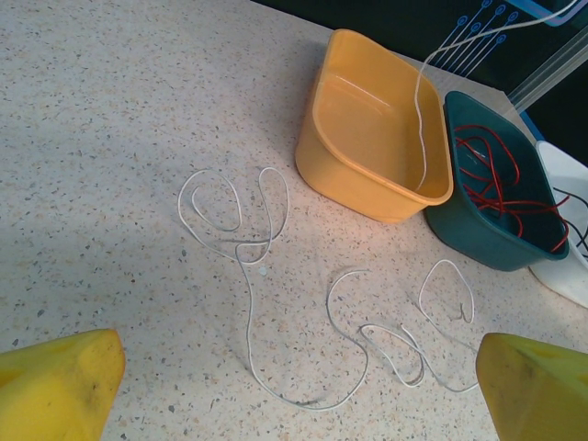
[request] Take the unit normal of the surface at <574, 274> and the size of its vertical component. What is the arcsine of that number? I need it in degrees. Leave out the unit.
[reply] 13
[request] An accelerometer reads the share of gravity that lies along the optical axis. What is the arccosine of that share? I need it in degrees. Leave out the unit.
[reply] 41
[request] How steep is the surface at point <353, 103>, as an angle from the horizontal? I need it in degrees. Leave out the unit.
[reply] 2
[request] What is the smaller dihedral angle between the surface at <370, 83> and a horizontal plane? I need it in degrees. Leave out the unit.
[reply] 79
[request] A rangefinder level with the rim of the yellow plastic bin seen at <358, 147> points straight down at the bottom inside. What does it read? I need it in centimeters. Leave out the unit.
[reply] 6.3
